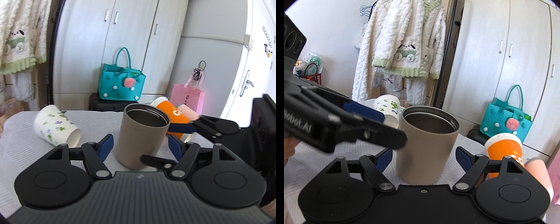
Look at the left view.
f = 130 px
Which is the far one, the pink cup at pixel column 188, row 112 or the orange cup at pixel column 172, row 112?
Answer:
pink cup
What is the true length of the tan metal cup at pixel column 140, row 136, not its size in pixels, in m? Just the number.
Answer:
0.119
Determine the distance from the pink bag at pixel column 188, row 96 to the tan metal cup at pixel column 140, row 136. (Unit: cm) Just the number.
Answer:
89.7
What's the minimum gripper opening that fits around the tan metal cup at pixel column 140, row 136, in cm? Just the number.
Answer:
6.9
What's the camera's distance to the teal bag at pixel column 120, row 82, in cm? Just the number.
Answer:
79.5
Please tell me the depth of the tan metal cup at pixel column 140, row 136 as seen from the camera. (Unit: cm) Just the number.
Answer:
17.8
